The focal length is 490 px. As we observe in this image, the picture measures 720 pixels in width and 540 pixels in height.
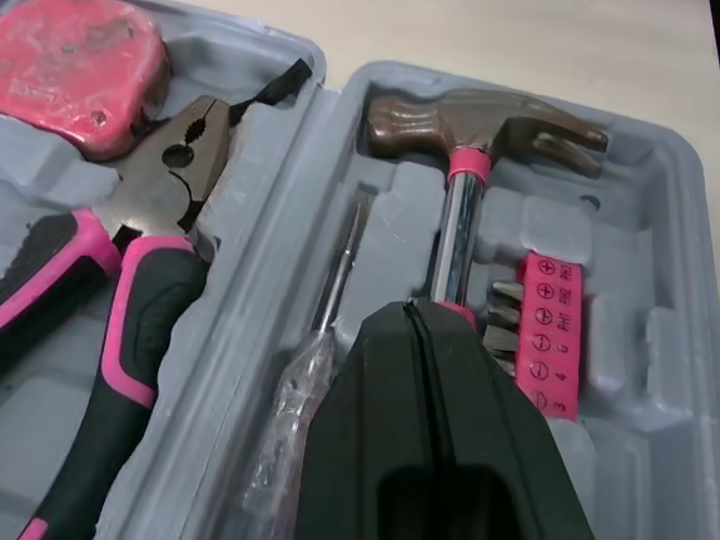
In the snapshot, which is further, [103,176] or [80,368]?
[103,176]

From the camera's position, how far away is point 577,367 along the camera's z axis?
122mm

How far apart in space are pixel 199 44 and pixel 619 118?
0.15 m

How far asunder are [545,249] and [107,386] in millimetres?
120

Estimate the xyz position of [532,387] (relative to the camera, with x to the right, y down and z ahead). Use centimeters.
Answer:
(4.3, 2.9, 11.9)

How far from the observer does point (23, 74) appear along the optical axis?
0.16 metres

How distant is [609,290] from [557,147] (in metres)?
0.05

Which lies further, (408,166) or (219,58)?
(219,58)

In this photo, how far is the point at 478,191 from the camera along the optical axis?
14.9cm

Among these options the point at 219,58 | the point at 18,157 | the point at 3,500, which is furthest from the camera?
the point at 219,58

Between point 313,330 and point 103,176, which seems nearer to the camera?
point 313,330

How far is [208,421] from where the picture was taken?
0.11 metres

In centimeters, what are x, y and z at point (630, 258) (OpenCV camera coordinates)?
(8.4, -0.3, 14.8)

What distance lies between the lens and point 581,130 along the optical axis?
0.15 metres

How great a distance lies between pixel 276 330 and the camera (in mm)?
124

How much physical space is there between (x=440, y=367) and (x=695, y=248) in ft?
0.38

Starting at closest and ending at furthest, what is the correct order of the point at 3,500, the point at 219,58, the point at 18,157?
the point at 3,500 → the point at 18,157 → the point at 219,58

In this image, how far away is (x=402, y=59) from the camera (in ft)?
0.67

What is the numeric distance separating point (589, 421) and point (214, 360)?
9.7 cm

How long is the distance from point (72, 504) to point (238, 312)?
0.176 ft

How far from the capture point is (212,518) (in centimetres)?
10.4

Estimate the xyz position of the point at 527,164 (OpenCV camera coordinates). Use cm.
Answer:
(5.8, -3.6, 16.8)

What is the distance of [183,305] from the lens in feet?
0.42
